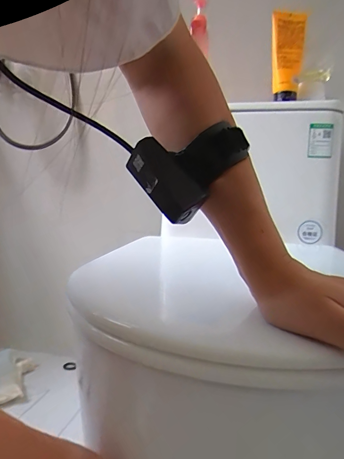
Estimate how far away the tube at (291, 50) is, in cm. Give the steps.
Endpoints: (290, 12), (283, 100)
Physical size ≈ 18.1 cm
Size in pixels = √((290 - 283)² + (100 - 12)²) = 88 px
Focal length ≈ 340 px
Distance from the camera = focal length · physical size / size in pixels = 340 · 18.1 / 88 = 69.9 cm
